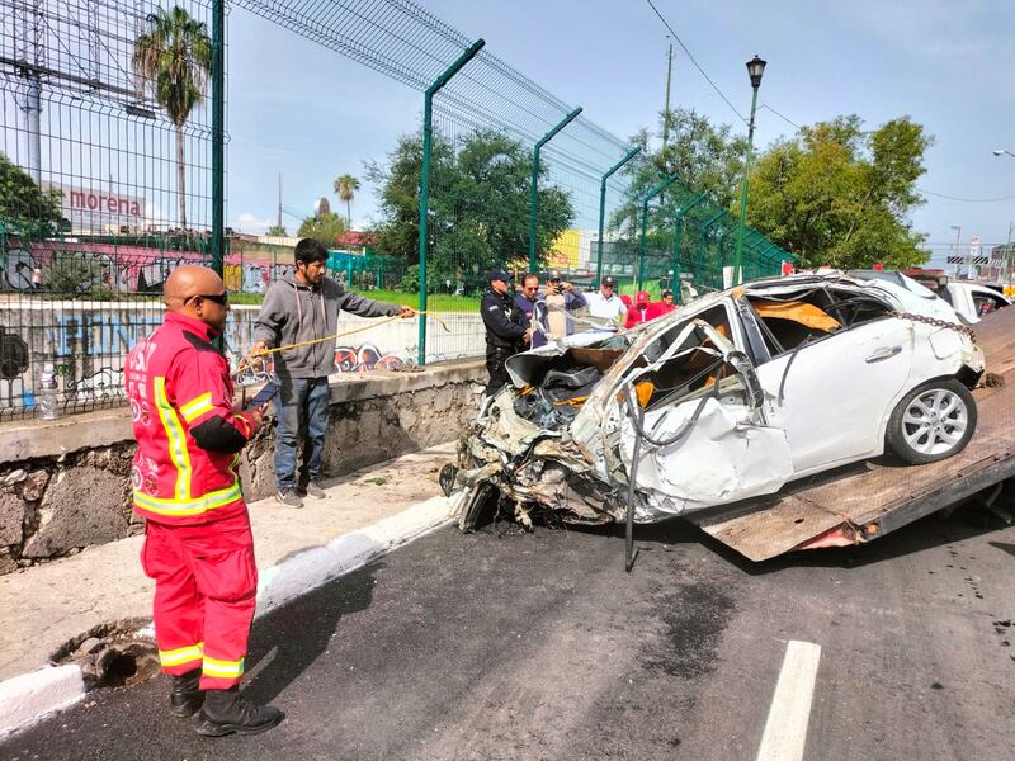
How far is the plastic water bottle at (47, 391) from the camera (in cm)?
457.4
